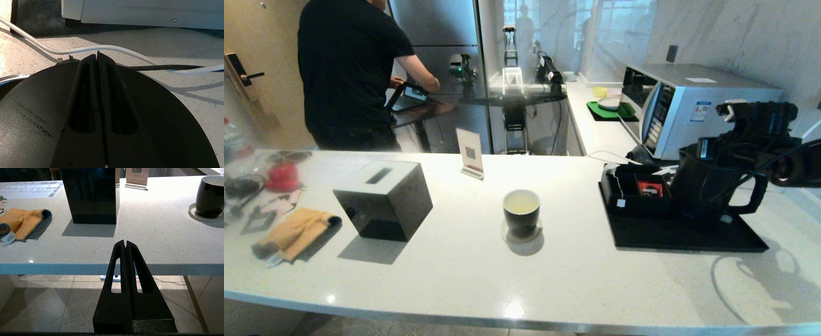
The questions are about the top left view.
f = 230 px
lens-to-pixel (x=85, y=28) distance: 14.7 in.
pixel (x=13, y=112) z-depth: 3.9 in.
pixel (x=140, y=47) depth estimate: 15.3 in.
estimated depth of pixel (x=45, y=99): 4.2 in.
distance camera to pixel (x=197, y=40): 16.7 in.
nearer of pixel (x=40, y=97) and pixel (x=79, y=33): Pixel (x=40, y=97).
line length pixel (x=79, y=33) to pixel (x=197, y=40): 8.4 in.
